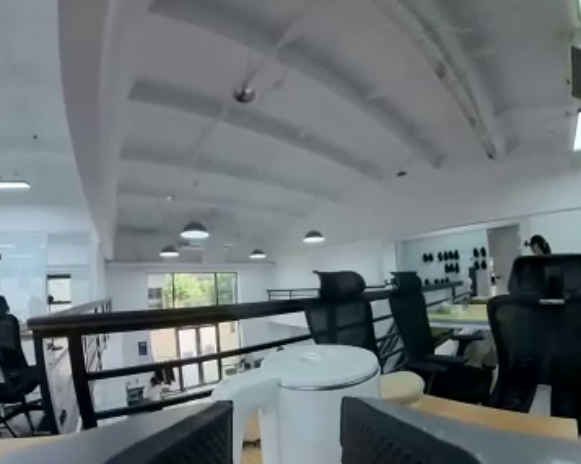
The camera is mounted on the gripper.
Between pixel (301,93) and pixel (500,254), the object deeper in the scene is pixel (500,254).
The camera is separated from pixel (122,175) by 4.50 m.
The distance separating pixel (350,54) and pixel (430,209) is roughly 3.68 m.
